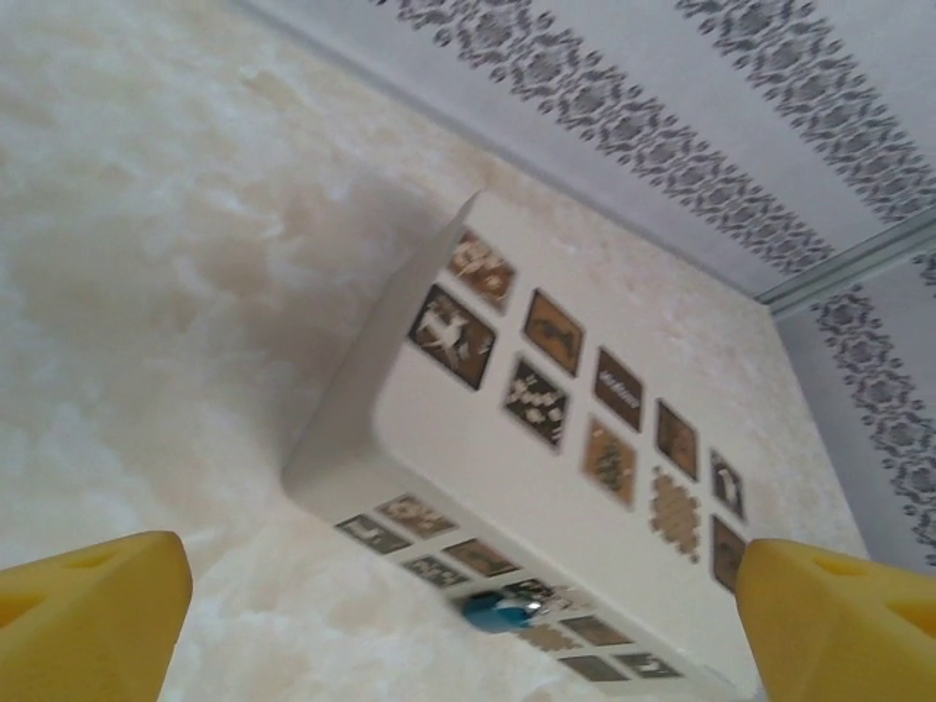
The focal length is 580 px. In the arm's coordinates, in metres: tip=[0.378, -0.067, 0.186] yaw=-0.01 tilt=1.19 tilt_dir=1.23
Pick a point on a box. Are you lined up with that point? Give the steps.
Box: pixel (502, 439)
Where the gripper would land if lowered straight down: (155, 667)
Error right in the image ≈ 0.089 m
Error up in the image ≈ 0.085 m
Image right, in the arm's axes = (cos(yaw), sin(yaw)) = (cos(-0.01), sin(-0.01)) = (1.000, -0.010)
Image up, in the arm's axes = (-sin(yaw), cos(yaw)) = (0.010, 1.000)
Move = error right · image right + error up · image up = 0.089 · (1.000, -0.010) + 0.085 · (0.010, 1.000) = (0.090, 0.084) m
Target = tip + move = (0.378, -0.067) + (0.090, 0.084) = (0.468, 0.017) m
Length of the move = √(0.090² + 0.084²) = 0.123 m
Lined up (within 0.02 m)? 0.123 ≥ 0.02, so no
